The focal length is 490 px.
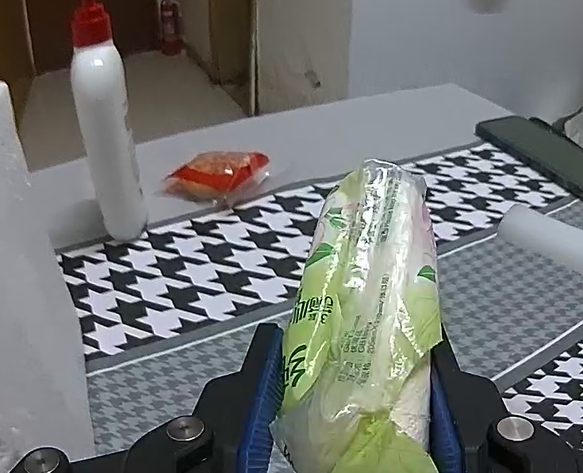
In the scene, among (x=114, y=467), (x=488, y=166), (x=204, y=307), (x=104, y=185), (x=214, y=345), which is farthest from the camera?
(x=488, y=166)

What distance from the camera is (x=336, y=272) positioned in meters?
0.11

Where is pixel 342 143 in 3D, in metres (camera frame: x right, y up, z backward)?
(0.051, 0.096, -0.492)

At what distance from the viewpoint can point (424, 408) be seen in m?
0.09

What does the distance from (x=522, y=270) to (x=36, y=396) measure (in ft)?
1.02

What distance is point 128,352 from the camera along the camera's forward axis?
27.8 centimetres

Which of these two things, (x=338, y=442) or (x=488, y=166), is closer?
(x=338, y=442)

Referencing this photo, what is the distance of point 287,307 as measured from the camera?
0.31 metres

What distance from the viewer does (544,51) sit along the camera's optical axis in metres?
1.68

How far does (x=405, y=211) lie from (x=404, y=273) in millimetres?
18

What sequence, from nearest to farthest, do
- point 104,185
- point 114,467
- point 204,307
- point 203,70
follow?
point 114,467 < point 204,307 < point 104,185 < point 203,70

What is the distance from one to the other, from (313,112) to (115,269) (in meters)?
0.32

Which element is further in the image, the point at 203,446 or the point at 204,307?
the point at 204,307

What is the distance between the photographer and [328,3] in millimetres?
1404

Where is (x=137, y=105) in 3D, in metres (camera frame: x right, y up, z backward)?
(-0.899, 0.736, -2.647)

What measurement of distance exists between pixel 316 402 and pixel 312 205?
0.31 metres

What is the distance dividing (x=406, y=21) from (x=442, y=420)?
4.923 ft

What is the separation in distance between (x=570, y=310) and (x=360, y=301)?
255mm

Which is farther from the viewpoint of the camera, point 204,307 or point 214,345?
point 204,307

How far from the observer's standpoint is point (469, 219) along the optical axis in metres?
0.38

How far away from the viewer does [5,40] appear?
2.31 metres

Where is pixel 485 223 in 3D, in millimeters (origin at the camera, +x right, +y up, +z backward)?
(156, 9, -371)

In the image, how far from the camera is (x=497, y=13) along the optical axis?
58.49 inches
